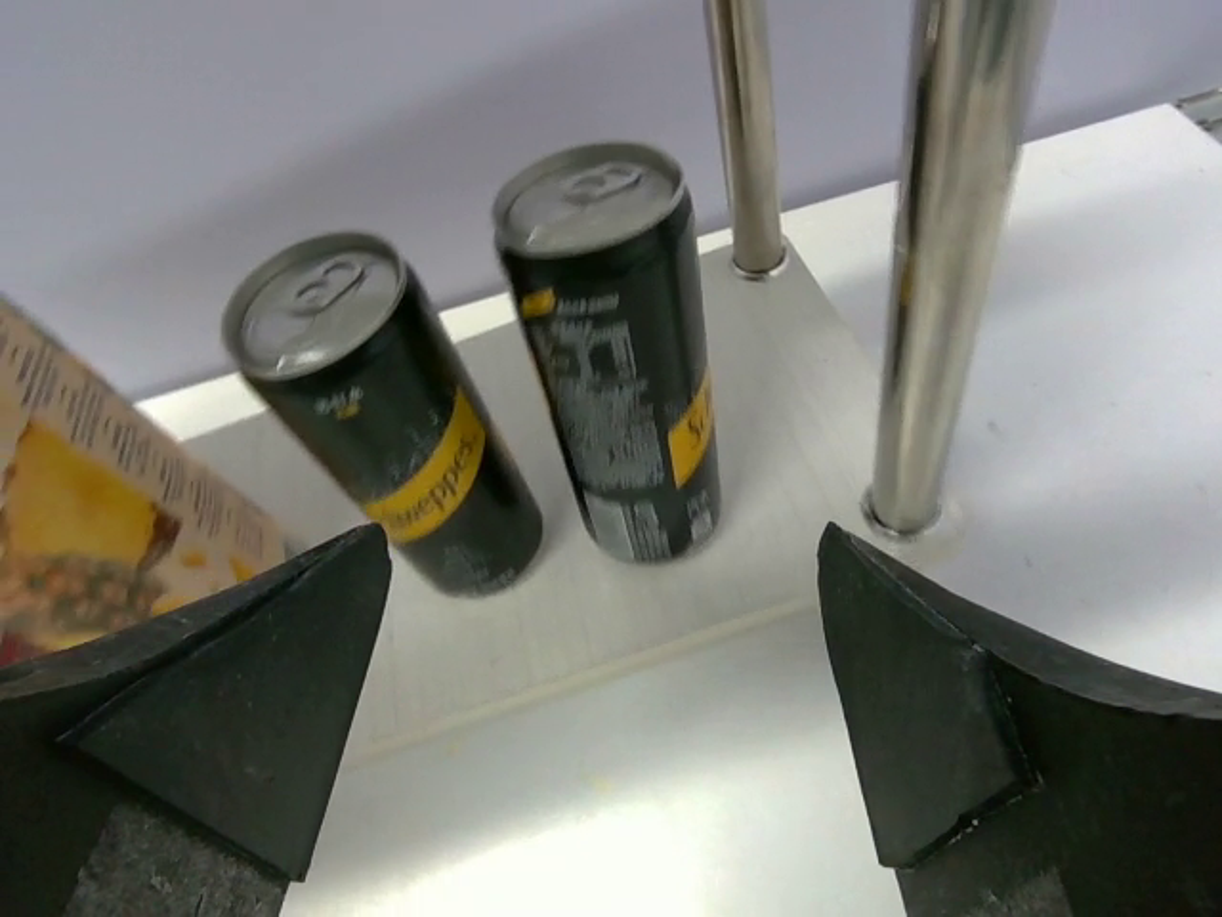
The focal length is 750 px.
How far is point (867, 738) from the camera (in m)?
0.118
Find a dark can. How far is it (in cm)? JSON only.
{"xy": [337, 335], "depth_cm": 20.0}
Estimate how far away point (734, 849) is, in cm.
29.6
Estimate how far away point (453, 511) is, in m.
0.258
